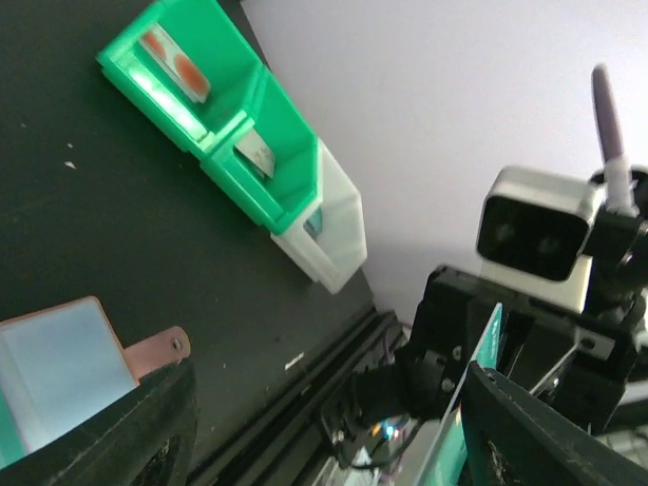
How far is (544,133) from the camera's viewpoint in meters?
0.68

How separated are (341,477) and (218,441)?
0.17 m

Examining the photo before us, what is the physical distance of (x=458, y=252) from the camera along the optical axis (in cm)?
75.0

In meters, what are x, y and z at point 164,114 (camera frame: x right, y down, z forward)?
(-0.144, -0.116, 0.374)

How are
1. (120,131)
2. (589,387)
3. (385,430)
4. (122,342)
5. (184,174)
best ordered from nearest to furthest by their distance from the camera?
1. (589,387)
2. (122,342)
3. (120,131)
4. (184,174)
5. (385,430)

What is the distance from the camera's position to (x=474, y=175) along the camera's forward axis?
2.384ft

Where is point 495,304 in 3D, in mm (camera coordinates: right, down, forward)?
(81, 29, 195)

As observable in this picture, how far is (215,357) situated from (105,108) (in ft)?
0.77

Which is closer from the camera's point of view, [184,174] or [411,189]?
[184,174]

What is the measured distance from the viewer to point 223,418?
0.33 meters

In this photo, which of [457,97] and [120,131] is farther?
[457,97]

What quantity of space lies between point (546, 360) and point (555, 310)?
0.118 ft

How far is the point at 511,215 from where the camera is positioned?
0.17 metres

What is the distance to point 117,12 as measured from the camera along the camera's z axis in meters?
0.43

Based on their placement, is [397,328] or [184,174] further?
[397,328]

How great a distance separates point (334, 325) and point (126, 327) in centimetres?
31.9

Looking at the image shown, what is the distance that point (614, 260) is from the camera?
0.17 metres

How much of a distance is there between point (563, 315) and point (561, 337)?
0.02 metres

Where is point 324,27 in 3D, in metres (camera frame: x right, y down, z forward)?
(0.001, -0.420, 0.805)

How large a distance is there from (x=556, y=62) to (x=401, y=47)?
0.26 metres

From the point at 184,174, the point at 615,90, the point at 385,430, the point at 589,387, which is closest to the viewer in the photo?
the point at 589,387

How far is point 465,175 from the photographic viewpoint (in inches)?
28.82

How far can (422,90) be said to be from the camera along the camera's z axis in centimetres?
74.6
